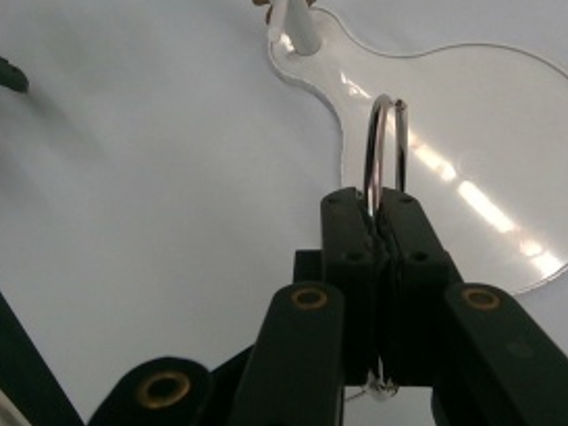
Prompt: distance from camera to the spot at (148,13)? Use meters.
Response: 0.379 meters

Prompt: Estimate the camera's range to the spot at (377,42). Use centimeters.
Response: 31.9 centimeters

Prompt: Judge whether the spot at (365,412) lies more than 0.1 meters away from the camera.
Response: yep

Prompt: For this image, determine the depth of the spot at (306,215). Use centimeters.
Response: 32.0 centimeters

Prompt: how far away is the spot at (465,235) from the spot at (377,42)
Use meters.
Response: 0.152 meters

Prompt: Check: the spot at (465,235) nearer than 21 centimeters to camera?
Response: nope

